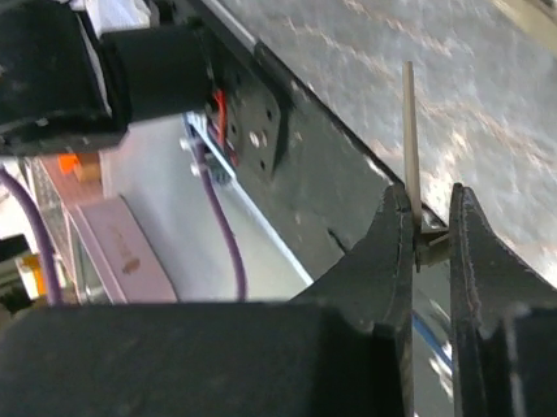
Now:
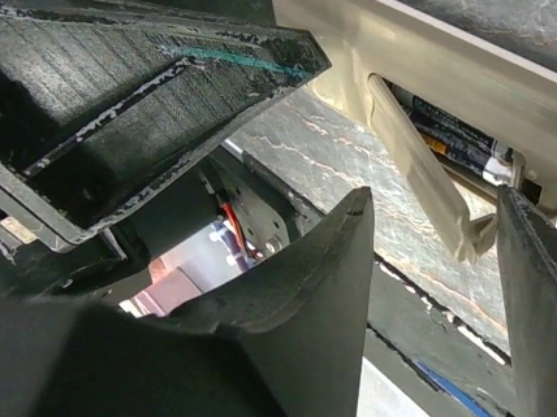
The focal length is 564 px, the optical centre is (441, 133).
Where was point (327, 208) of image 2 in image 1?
[332, 99]
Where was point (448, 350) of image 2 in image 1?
hidden
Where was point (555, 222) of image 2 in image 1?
out of view
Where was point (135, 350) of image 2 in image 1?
on the gripper
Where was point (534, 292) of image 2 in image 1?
on the gripper
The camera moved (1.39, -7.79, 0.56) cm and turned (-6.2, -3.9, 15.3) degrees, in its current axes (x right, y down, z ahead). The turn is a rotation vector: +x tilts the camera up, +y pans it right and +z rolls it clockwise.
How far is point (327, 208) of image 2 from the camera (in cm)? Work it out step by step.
Same point in image 1: (332, 99)
Lens distortion: small
Corrected for the turn = (332, 99) rotated by (6.2, 3.9, -15.3) degrees = (357, 64)
Disparity in y = 64 - 208 = -144 px
Pixels from centre = 64 - 133 = -69 px
Depth = (focal length * move down - pixels from centre * move ahead) / disparity = (564 * (-7.79) - (-69) * 0.56) / (-144) = (-4393.56 - (-38.64)) / (-144) = -4354.92 / (-144) = 30.2 cm
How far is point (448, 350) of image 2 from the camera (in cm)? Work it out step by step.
Same point in image 1: hidden, so can't triangulate
Depth by eye: about 28.1 cm
